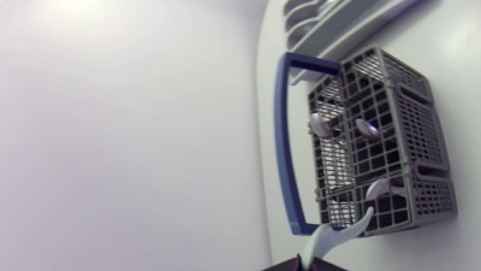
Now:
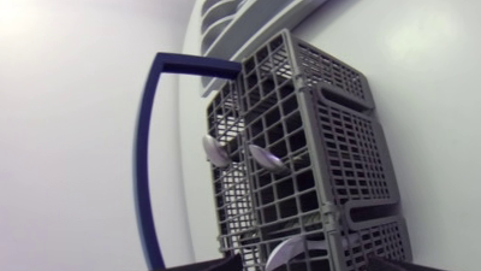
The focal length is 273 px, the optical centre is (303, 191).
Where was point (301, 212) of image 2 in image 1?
[387, 164]
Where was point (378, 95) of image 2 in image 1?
[435, 92]
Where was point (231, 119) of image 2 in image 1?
[331, 105]
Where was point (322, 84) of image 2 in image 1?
[400, 84]
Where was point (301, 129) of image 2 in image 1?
[388, 112]
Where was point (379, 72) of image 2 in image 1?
[436, 76]
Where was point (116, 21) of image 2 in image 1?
[193, 13]
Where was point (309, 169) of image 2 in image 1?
[394, 137]
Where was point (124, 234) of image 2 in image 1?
[208, 199]
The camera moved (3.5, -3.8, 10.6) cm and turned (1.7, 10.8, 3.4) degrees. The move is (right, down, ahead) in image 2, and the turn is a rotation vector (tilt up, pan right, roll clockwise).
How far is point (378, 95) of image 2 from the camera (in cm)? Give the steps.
In image 1: (435, 92)
Lens distortion: too large to triangulate
Estimated depth ≈ 27.2 cm
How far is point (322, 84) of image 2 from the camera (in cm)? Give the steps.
In image 1: (400, 84)
Lens distortion: too large to triangulate
Estimated depth ≈ 21.2 cm
